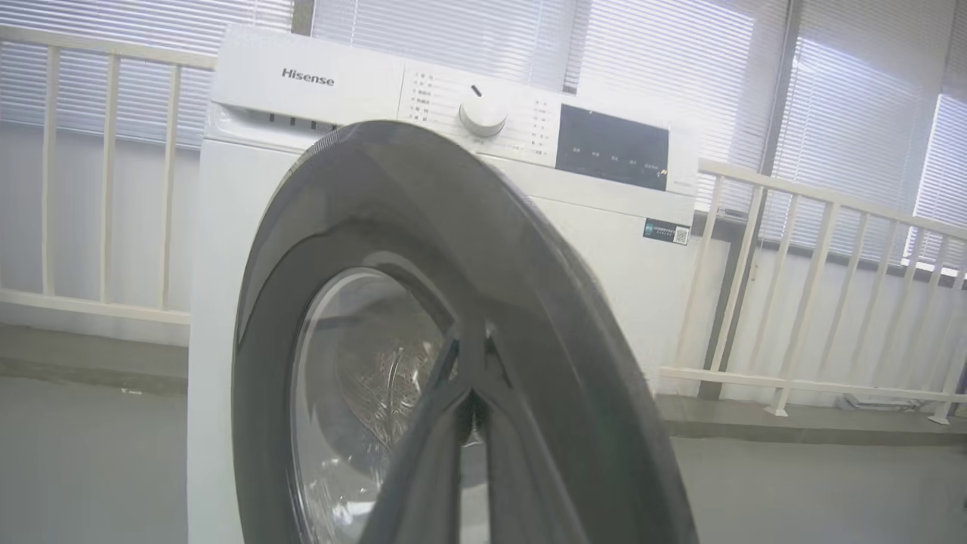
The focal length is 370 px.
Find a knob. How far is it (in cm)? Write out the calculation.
Position in the image: (481, 108)
Edge pixels: (462, 103), (503, 124)
Size in the image = sqrt((503 - 462)^2 + (124 - 103)^2) = 46 px
Actual size ≈ 5.1 cm
Depth = focal length * actual size / size in the image = 370 * 5.1 / 46 = 41.0 cm
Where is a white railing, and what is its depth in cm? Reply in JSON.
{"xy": [115, 50], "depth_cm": 98.2}
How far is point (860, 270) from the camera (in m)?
1.372
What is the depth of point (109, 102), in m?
1.005
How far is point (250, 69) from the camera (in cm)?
38.8
